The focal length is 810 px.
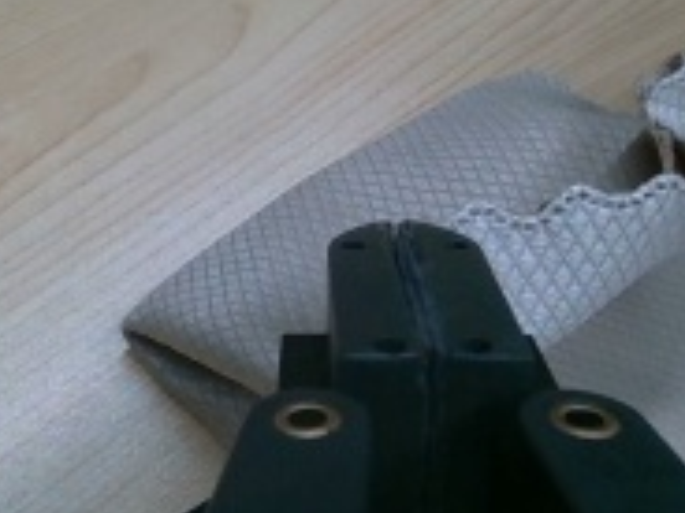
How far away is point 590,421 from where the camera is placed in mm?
73

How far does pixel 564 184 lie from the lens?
0.159 metres

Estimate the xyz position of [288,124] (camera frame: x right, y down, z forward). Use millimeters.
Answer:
(-14, -33, 202)

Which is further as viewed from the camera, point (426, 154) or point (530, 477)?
point (426, 154)

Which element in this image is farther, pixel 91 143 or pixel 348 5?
pixel 348 5

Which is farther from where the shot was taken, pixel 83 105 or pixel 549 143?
pixel 83 105

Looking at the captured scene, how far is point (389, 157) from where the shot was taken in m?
0.180

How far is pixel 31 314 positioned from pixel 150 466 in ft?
0.133

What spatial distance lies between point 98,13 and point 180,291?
9.3cm

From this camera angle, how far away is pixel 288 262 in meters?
0.160

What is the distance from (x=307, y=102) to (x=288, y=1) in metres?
0.037

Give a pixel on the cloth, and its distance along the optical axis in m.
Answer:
[403,180], 0.174 m

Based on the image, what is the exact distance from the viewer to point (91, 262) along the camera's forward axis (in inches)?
6.78

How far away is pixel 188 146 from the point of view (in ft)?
0.634

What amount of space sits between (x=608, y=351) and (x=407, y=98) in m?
0.083

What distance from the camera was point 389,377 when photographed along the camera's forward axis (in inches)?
3.17

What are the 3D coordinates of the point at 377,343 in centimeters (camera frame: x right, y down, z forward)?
(0.4, 0.9, 8.3)

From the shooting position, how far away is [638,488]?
2.43 inches
